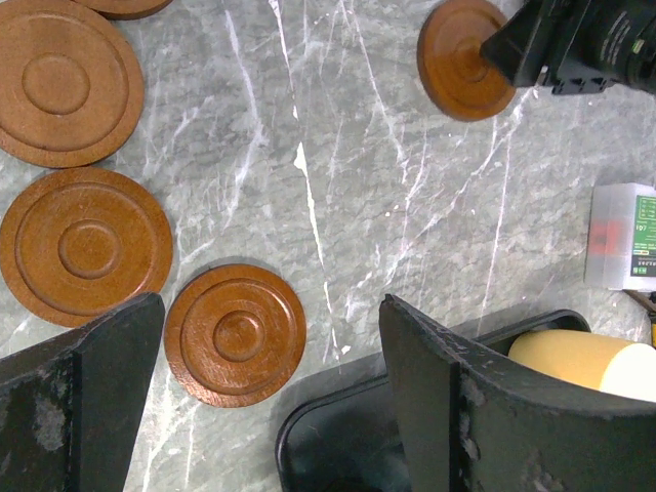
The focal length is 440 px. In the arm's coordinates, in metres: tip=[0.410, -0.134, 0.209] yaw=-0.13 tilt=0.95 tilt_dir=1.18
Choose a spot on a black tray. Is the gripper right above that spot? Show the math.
Black tray: pixel (337, 440)
Going straight down, the gripper lands at: (189, 274)
Offset right in the image ≈ 0.127 m
Offset up in the image ≈ -0.143 m
Image right, in the arm's axes = (cos(yaw), sin(yaw)) = (cos(-0.13), sin(-0.13)) = (0.992, -0.130)
Image up, in the arm's axes = (-sin(yaw), cos(yaw)) = (0.130, 0.992)
Move = offset right × image right + offset up × image up = 0.127 × (0.992, -0.130) + (-0.143) × (0.130, 0.992) = (0.107, -0.158) m
New position = tip + move = (0.410, -0.134) + (0.107, -0.158) = (0.517, -0.292) m
Length of the move = √(0.107² + (-0.158)²) = 0.191 m
Lined up (within 0.02 m)? 0.191 ≥ 0.02, so no
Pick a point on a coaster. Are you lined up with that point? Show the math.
Coaster: pixel (235, 328)
Going straight down, the gripper lands at: (189, 274)
Offset right in the image ≈ 0.035 m
Offset up in the image ≈ -0.042 m
Image right, in the arm's axes = (cos(yaw), sin(yaw)) = (cos(-0.13), sin(-0.13)) = (0.992, -0.130)
Image up, in the arm's axes = (-sin(yaw), cos(yaw)) = (0.130, 0.992)
Move = offset right × image right + offset up × image up = 0.035 × (0.992, -0.130) + (-0.042) × (0.130, 0.992) = (0.029, -0.046) m
New position = tip + move = (0.410, -0.134) + (0.029, -0.046) = (0.439, -0.180) m
Length of the move = √(0.029² + (-0.046)²) = 0.054 m
Lined up (within 0.02 m)? 0.054 ≥ 0.02, so no
